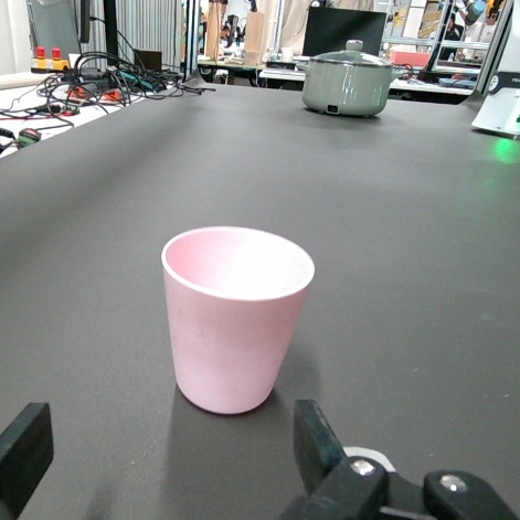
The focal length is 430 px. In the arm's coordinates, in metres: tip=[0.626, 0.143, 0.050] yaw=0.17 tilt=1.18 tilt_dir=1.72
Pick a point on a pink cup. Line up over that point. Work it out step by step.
Pink cup: pixel (236, 282)
Spot straight below the gripper: (174, 503)
Gap right in the image ~ 0.030 m
Gap up in the image ~ 0.098 m
Image right, in the arm's axes = (cos(yaw), sin(yaw)) = (cos(0.17), sin(0.17)) = (0.986, 0.169)
Image up, in the arm's axes = (-sin(yaw), cos(yaw)) = (-0.169, 0.986)
Move = gap right * image right + gap up * image up = 0.030 * (0.986, 0.169) + 0.098 * (-0.169, 0.986) = (0.013, 0.102) m
New position = tip + move = (0.626, 0.143) + (0.013, 0.102) = (0.639, 0.245) m
Distance to move = sqrt(0.013**2 + 0.102**2) = 0.103 m
Already lined up (within 0.02 m)? 0.103 >= 0.02, so no
